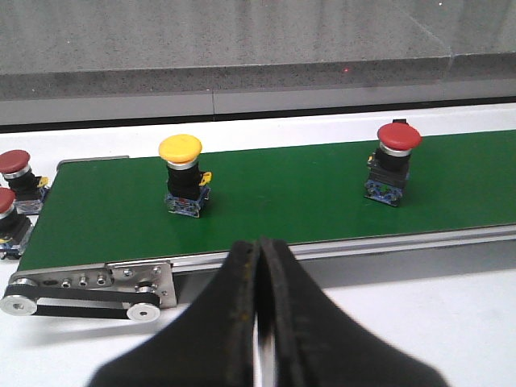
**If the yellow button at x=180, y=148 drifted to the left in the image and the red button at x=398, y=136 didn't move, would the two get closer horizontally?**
no

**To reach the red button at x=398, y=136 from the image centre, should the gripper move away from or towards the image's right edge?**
towards

